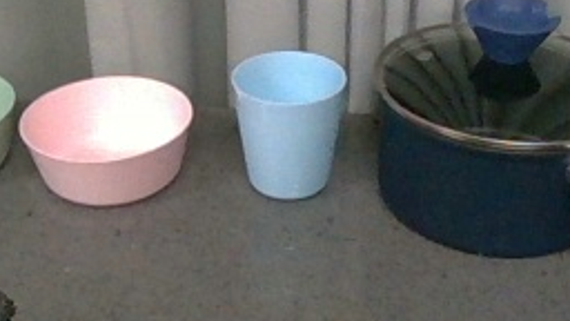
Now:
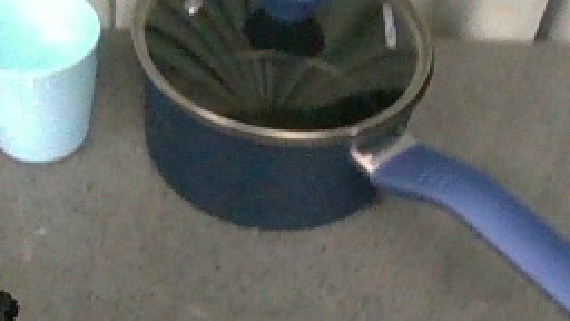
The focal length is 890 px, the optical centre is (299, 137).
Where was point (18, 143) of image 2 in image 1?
[271, 180]
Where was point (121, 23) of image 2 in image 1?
[355, 101]
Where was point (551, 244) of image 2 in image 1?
out of view
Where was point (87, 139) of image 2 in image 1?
[328, 184]
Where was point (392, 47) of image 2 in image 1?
out of view
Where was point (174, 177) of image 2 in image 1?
[406, 208]
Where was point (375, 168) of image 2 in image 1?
out of view
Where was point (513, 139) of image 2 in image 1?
out of view
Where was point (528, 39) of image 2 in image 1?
out of view
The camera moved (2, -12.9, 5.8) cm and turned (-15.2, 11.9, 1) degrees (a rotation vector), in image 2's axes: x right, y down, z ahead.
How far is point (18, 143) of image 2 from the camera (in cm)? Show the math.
In image 1: (271, 180)
Lens distortion: small
With the camera's turn undone = (271, 180) rotated by (15.2, -11.9, -1) degrees = (77, -60)
Parallax in y = -60 - 143 = -203 px
Pixels from centre = -60 - 137 = -197 px
Depth = (focal length · move down - pixels from centre · move ahead) / parallax = (890 · (-12.9) - (-197) · 5.8) / (-203) = (-11481 - (-1142.6)) / (-203) = -10338.4 / (-203) = 50.9 cm
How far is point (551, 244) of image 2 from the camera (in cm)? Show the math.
In image 1: out of view, so can't triangulate
Depth ≈ 39.9 cm
